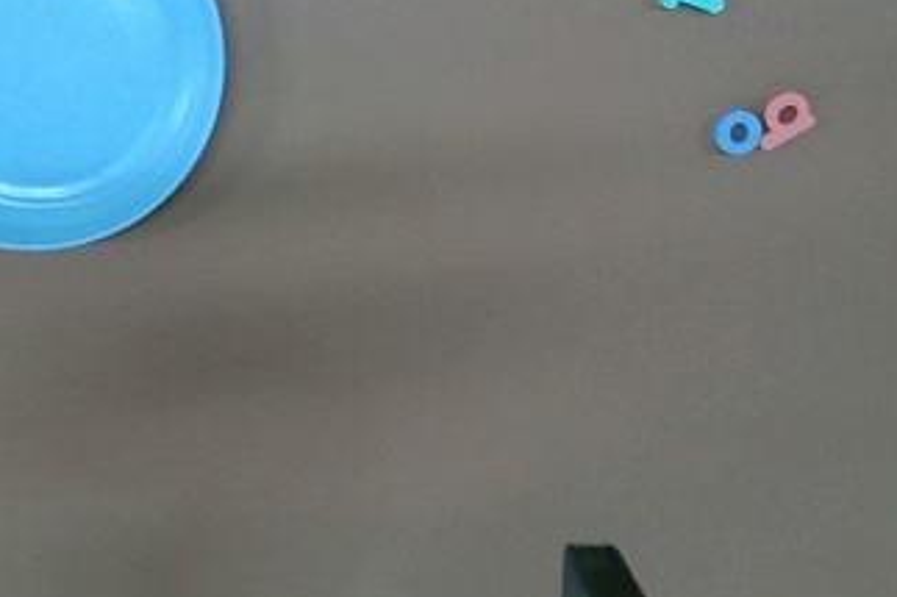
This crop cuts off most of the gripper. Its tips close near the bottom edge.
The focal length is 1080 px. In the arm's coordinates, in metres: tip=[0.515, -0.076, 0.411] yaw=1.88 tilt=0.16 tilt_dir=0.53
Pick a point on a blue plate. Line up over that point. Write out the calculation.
Blue plate: pixel (20, 40)
Going straight down, the gripper lands at: (266, 85)
Error right in the image ≈ -0.124 m
Error up in the image ≈ 0.029 m
Image right, in the arm's axes = (cos(yaw), sin(yaw)) = (cos(1.88), sin(1.88)) = (-0.304, 0.953)
Image up, in the arm's axes = (-sin(yaw), cos(yaw)) = (-0.953, -0.304)
Move = error right × image right + error up × image up = -0.124 × (-0.304, 0.953) + 0.029 × (-0.953, -0.304) = (0.010, -0.127) m
New position = tip + move = (0.515, -0.076) + (0.010, -0.127) = (0.525, -0.203) m
Length of the move = √(0.010² + (-0.127)²) = 0.127 m
Lined up before moving (within 0.02 m)? 0.127 ≥ 0.02, so no
